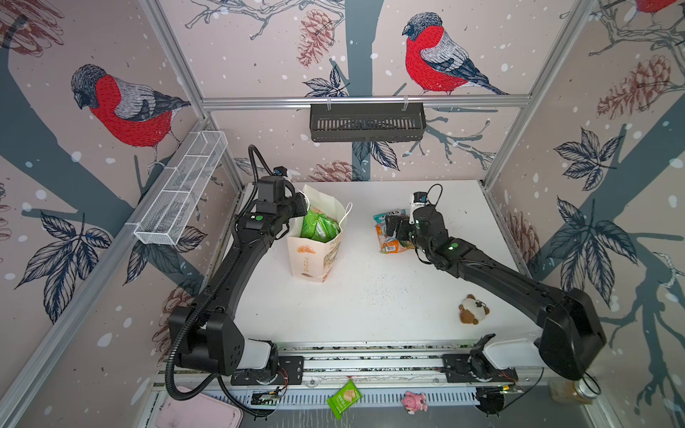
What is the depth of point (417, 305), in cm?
87.2
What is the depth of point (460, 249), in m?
0.588
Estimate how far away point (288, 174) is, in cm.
73.7
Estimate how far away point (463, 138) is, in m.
1.092
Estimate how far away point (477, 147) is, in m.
1.119
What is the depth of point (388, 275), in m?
0.938
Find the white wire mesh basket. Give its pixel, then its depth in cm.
(207, 147), 93.4 cm
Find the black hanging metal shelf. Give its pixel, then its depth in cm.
(350, 124), 107.0 cm
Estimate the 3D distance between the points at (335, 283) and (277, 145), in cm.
62.7
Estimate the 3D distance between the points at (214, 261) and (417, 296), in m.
0.788
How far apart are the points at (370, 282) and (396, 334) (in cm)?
18.5
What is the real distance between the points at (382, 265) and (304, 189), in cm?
40.0
